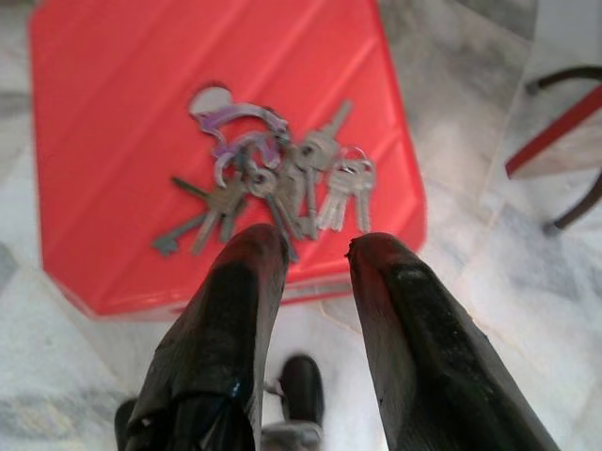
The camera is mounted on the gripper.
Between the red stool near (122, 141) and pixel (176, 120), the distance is 1.5 inches.
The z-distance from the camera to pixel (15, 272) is 27.8 inches.
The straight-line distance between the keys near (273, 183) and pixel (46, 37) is 8.2 inches.
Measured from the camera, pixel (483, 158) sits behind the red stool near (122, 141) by 16.8 inches.
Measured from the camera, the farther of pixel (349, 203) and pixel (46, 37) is pixel (46, 37).
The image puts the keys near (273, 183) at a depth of 9.1 inches.
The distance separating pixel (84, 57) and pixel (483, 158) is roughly 25.1 inches.
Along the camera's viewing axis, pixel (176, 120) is 10.0 inches out.
